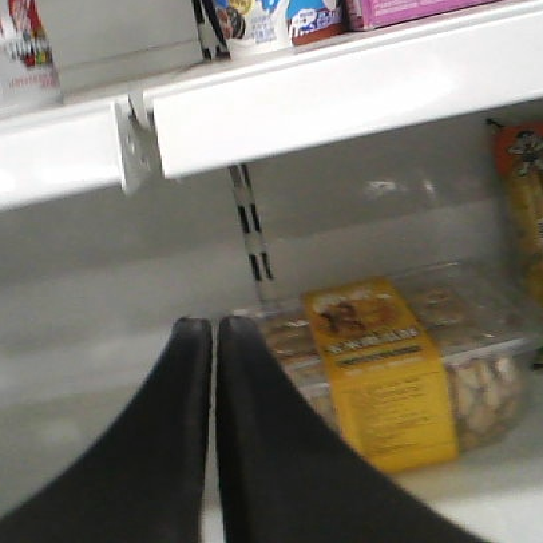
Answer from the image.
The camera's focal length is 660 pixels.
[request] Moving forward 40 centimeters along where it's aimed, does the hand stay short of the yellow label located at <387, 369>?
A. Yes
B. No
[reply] B.
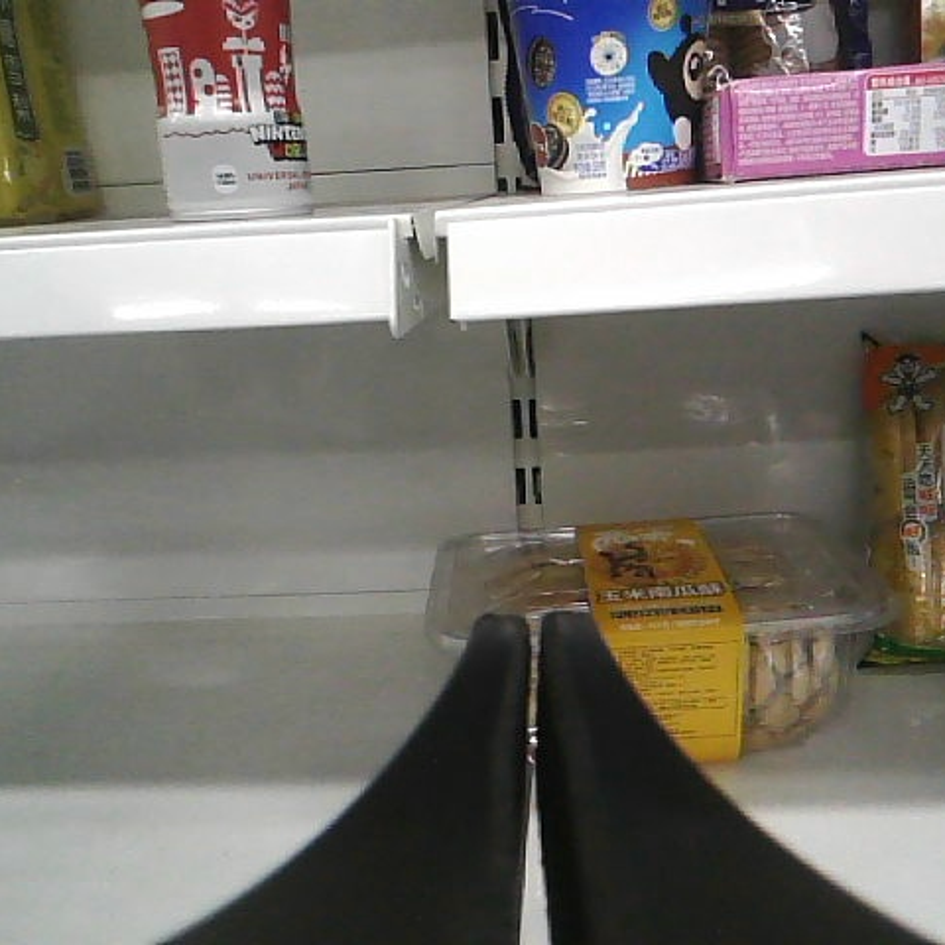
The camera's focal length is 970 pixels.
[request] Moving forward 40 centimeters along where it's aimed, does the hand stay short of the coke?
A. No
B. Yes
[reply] A.
